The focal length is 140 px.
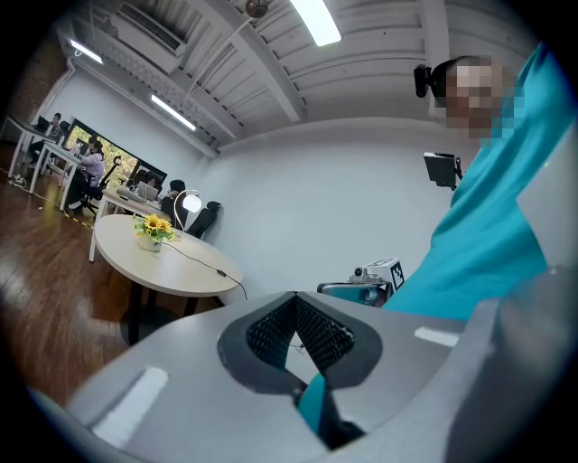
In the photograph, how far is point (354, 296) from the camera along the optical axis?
202mm

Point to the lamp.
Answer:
[187,203]

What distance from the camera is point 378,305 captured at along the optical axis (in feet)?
0.673

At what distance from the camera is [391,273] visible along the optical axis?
233 mm

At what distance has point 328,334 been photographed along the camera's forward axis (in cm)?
6.3

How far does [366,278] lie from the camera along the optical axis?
0.251 metres

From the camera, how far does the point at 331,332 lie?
6.0 centimetres

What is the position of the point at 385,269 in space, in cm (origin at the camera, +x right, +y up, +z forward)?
(18.9, -8.4, 23.9)

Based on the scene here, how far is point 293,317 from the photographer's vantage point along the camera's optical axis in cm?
9.5

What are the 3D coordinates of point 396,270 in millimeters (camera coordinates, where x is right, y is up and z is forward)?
(223, -93, 242)

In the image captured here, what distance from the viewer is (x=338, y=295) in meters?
0.199
